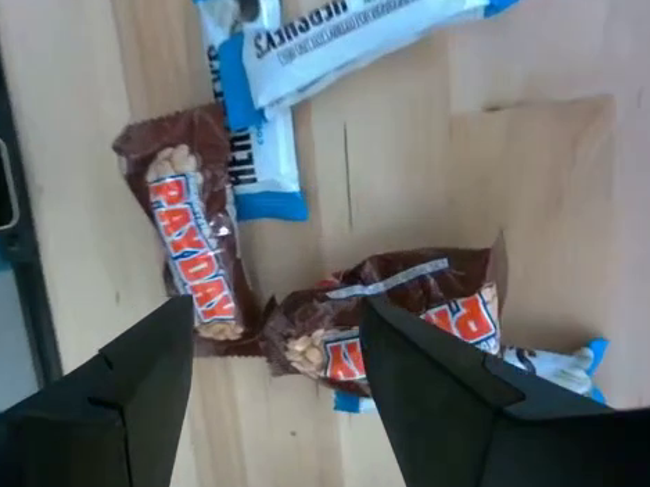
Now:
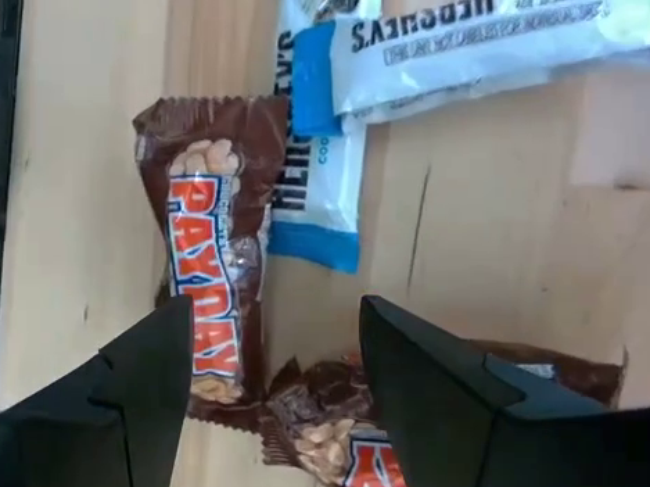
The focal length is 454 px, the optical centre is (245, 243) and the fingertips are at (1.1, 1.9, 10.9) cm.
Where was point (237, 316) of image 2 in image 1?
[224, 273]
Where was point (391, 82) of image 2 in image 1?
[289, 77]
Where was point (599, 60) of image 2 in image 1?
[438, 24]
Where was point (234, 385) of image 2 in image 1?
[236, 324]
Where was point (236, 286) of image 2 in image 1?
[218, 251]
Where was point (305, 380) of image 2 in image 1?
[281, 309]
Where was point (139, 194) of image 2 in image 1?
[130, 199]
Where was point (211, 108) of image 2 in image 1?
[167, 123]
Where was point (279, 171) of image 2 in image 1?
[229, 158]
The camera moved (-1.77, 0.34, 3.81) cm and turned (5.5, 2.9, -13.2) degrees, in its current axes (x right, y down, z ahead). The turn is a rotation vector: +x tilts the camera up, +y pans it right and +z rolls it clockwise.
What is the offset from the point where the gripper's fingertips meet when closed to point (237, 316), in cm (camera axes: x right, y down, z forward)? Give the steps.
Match in image 1: (224, 273)
Lens distortion: small
Corrected for the turn = (224, 273) rotated by (-5.5, -2.9, 13.2) degrees = (189, 309)
Parallax in x = 189 - 237 = -48 px
Pixels from centre = 189 - 245 = -56 px
Depth = (focal length * move right - pixels from centre * move ahead) / parallax = (454 * (-1.77) - (-56) * 3.81) / (-48) = (-803.58 - (-213.36)) / (-48) = -590.22 / (-48) = 12.3 cm
Right of the camera = (x - centre x) * depth / focal length = (237 - 245) * 12.3 / 454 = -0.2 cm
Down from the camera = (y - centre y) * depth / focal length = (316 - 243) * 12.3 / 454 = 2.0 cm
Offset = (right, down, depth) - fingertips = (-0.2, 2.0, 12.3) - (1.1, 1.9, 10.9) = (-1.3, 0.1, 1.4) cm
Between the fingers? maybe
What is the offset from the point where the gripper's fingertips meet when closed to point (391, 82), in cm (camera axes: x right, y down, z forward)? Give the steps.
Match in image 1: (289, 77)
Lens distortion: small
Corrected for the turn = (289, 77) rotated by (-5.5, -2.9, 13.2) degrees = (296, 136)
Parallax in x = 296 - 391 = -95 px
Pixels from centre = 296 - 245 = 51 px
Depth = (focal length * move right - pixels from centre * move ahead) / parallax = (454 * (-1.77) - 51 * 3.81) / (-95) = (-803.58 - 194.31) / (-95) = -997.89 / (-95) = 10.5 cm
Right of the camera = (x - centre x) * depth / focal length = (391 - 245) * 10.5 / 454 = 3.4 cm
Down from the camera = (y - centre y) * depth / focal length = (82 - 243) * 10.5 / 454 = -3.7 cm
Offset = (right, down, depth) - fingertips = (3.4, -3.7, 10.5) - (1.1, 1.9, 10.9) = (2.3, -5.6, -0.4) cm
Between the fingers? no
